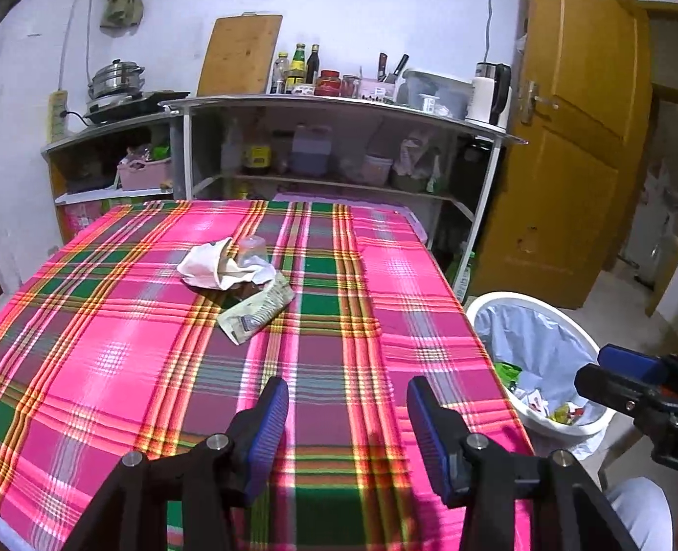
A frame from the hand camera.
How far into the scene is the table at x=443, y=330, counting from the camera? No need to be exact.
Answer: 27 cm
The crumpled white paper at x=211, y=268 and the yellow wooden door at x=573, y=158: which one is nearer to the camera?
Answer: the crumpled white paper
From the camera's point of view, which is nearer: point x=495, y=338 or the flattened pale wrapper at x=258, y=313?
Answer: the flattened pale wrapper at x=258, y=313
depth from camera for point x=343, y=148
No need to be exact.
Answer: 124 cm
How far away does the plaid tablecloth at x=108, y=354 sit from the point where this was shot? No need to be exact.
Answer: 20 cm
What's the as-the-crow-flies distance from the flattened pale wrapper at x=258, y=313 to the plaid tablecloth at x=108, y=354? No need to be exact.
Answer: 14 cm
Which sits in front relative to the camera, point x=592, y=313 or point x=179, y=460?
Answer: point x=179, y=460
